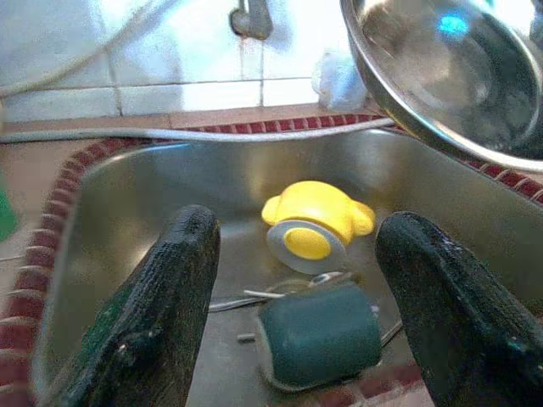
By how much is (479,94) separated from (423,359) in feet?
0.557

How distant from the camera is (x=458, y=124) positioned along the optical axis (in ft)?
0.582

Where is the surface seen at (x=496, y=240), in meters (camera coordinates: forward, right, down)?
(0.346, 0.225, 0.039)

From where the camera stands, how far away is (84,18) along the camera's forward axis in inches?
14.42

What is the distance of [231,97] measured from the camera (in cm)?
46.6

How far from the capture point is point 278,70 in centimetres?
47.1

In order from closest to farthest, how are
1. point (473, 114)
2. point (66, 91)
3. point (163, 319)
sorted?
point (163, 319)
point (473, 114)
point (66, 91)

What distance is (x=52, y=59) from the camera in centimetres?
37.4

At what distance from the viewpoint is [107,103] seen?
16.38 inches

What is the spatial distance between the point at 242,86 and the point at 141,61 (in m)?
0.129

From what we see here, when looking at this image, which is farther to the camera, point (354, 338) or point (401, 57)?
point (354, 338)

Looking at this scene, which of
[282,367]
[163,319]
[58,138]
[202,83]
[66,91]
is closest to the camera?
[163,319]

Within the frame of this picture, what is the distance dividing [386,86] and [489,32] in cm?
12.3

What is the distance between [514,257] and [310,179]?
24.3 cm

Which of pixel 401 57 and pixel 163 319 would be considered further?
pixel 401 57

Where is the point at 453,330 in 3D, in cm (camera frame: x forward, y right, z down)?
(6.6, 3.5, 2.5)

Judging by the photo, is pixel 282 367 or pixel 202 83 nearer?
pixel 282 367

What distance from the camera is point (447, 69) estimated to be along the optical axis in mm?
193

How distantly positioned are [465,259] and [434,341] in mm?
19

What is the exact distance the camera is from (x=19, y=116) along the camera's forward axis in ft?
1.278

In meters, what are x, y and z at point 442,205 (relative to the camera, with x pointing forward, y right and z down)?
(0.406, 0.199, 0.004)

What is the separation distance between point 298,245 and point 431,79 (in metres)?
0.263

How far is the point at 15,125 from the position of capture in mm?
379
